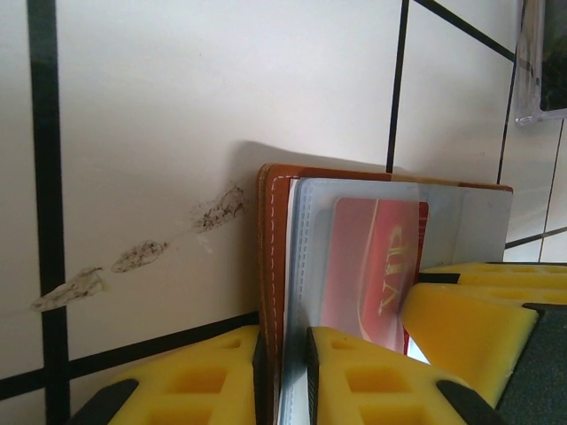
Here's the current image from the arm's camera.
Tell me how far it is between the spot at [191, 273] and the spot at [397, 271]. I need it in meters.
About 0.072 meters
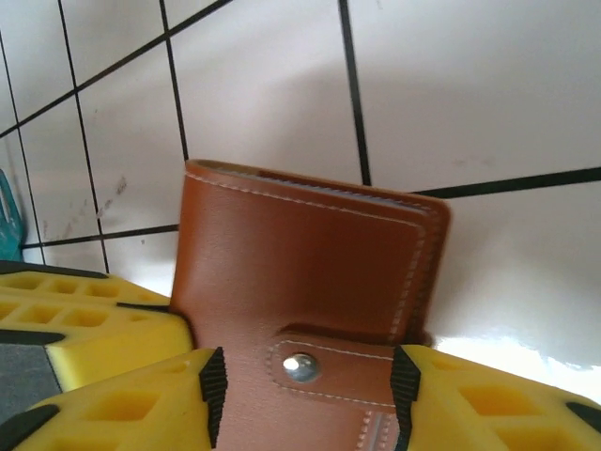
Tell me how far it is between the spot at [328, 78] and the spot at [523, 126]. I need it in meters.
About 0.071 meters
